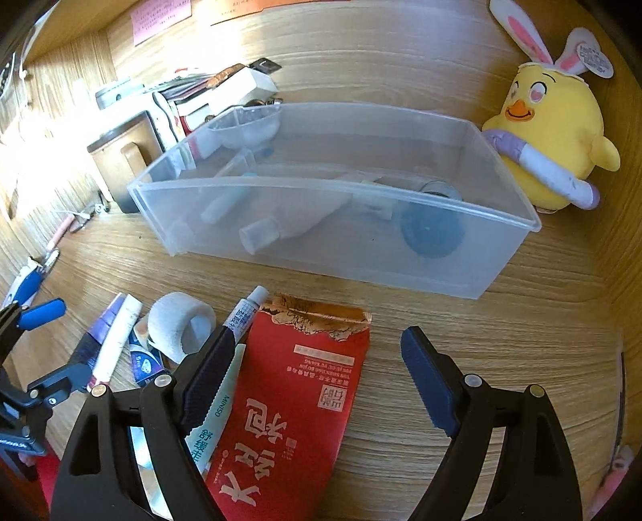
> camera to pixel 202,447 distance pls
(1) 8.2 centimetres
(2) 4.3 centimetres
1
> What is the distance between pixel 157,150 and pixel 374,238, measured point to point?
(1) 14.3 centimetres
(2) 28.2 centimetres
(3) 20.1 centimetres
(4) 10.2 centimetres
2
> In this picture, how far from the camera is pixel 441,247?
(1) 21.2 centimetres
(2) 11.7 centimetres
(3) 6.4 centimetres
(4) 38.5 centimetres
2
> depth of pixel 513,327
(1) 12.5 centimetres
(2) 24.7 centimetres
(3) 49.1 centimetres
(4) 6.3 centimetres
1
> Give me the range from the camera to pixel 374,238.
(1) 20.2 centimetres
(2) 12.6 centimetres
2
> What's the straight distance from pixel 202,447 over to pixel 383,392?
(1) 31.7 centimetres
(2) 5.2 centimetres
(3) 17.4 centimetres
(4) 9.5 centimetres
4
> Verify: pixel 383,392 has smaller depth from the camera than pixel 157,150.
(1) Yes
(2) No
1
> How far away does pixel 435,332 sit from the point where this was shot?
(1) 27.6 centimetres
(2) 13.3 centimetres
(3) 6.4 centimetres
2
